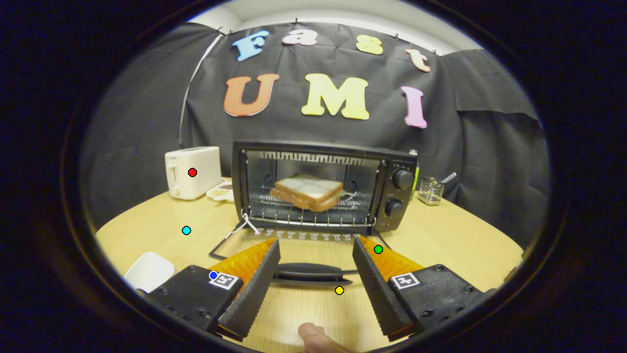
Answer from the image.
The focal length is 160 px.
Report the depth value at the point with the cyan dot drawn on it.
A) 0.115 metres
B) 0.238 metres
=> B
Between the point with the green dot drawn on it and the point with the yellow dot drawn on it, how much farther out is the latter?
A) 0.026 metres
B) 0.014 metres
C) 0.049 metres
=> C
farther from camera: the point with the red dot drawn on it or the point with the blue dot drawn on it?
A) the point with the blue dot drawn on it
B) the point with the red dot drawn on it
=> B
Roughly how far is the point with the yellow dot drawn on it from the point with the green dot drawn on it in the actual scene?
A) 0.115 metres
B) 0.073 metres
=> A
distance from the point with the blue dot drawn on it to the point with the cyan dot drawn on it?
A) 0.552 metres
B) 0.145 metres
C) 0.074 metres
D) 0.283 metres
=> D
